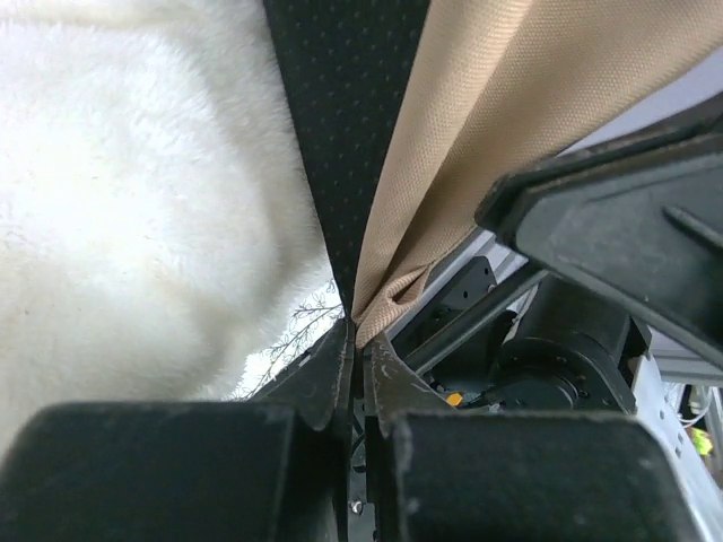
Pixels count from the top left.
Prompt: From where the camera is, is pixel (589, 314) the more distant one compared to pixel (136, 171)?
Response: Yes.

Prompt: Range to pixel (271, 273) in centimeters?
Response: 15.0 cm.

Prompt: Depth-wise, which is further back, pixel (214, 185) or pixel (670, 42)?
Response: Pixel (214, 185).

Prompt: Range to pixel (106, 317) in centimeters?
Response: 10.6 cm.

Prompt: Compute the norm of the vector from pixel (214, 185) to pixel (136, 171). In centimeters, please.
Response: 2.2 cm.

